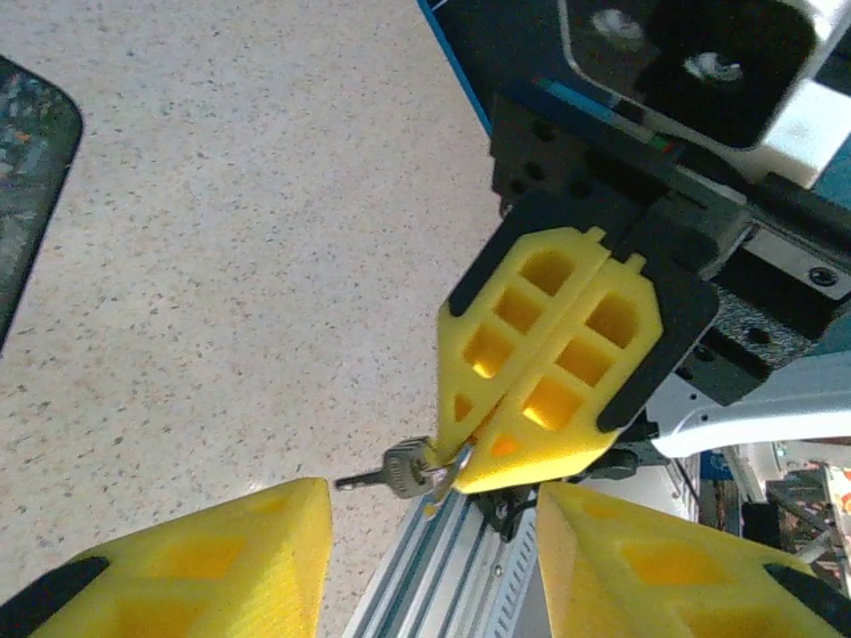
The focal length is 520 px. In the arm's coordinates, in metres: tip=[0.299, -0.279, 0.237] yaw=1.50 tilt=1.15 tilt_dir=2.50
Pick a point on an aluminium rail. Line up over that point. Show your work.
Aluminium rail: pixel (414, 572)
Spot straight below the gripper: (48, 522)
Offset right in the image ≈ 0.249 m
Offset up in the image ≈ -0.029 m
Image right, in the arm's axes = (cos(yaw), sin(yaw)) = (cos(1.50), sin(1.50)) = (0.071, 0.997)
Image up, in the arm's axes = (-sin(yaw), cos(yaw)) = (-0.997, 0.071)
Move = offset right × image right + offset up × image up = 0.249 × (0.071, 0.997) + (-0.029) × (-0.997, 0.071) = (0.047, 0.246) m
New position = tip + move = (0.299, -0.279) + (0.047, 0.246) = (0.346, -0.033) m
Distance to move = √(0.047² + 0.246²) = 0.250 m
Lined up already (within 0.02 m)? 0.250 ≥ 0.02, so no
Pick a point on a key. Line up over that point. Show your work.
Key: pixel (399, 471)
Spot straight below the gripper: (48, 522)
Offset right in the image ≈ 0.027 m
Offset up in the image ≈ 0.011 m
Image right, in the arm's axes = (cos(yaw), sin(yaw)) = (cos(1.50), sin(1.50)) = (0.071, 0.997)
Image up, in the arm's axes = (-sin(yaw), cos(yaw)) = (-0.997, 0.071)
Move = offset right × image right + offset up × image up = 0.027 × (0.071, 0.997) + 0.011 × (-0.997, 0.071) = (-0.009, 0.028) m
New position = tip + move = (0.299, -0.279) + (-0.009, 0.028) = (0.290, -0.251) m
Distance to move = √((-0.009)² + 0.028²) = 0.029 m
Lined up already (within 0.02 m)? 0.029 ≥ 0.02, so no
